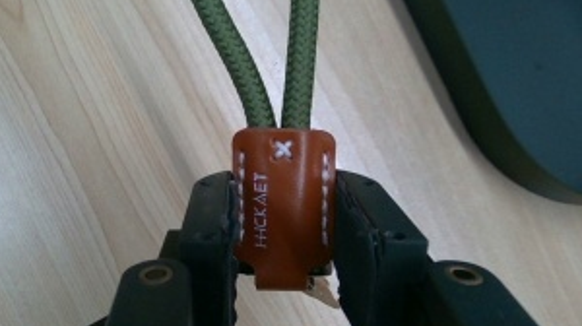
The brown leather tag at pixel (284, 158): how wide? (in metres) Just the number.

0.020

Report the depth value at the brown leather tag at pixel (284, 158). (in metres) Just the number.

0.089

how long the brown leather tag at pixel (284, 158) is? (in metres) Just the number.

0.035

